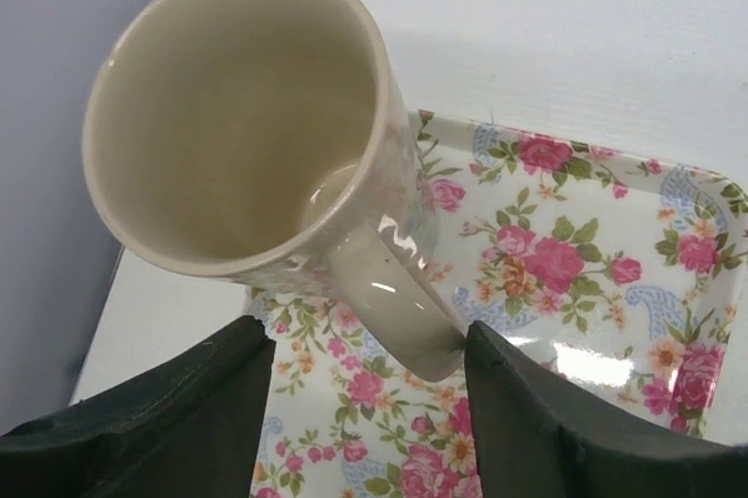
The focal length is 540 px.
To centre the floral tray seen at (596, 237) in the next shot, should the wrist yaw left or right?
(A) left
(B) right
B
If the tall cream ceramic mug seen at (257, 183) were removed, would the number of items to the left of the gripper, from the camera's view, go down?
(A) yes
(B) no
A
